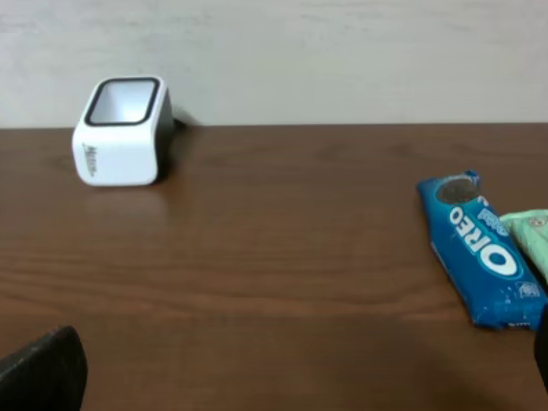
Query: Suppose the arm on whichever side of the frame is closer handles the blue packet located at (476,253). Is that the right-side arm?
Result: yes
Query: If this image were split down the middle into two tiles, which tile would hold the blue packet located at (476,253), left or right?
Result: right
